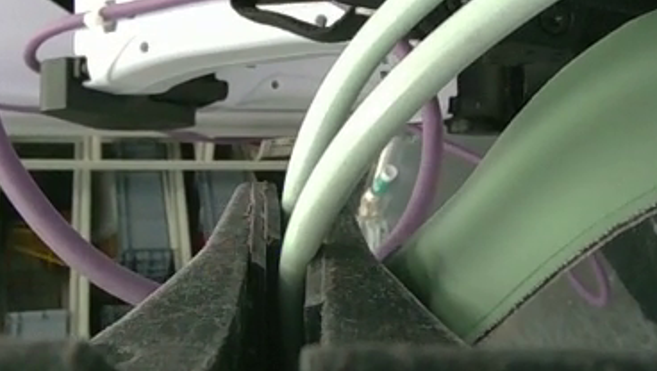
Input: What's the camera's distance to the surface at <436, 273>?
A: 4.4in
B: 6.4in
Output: A: 4.4in
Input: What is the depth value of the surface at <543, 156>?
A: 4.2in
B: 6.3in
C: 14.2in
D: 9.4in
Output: A: 4.2in
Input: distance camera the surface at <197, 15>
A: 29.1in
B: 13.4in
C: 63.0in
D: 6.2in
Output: B: 13.4in
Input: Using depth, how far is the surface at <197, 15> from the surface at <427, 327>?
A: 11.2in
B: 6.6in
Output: A: 11.2in
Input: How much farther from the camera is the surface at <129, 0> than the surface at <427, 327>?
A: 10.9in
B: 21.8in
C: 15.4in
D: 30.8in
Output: A: 10.9in
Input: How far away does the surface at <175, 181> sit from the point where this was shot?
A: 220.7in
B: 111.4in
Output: B: 111.4in
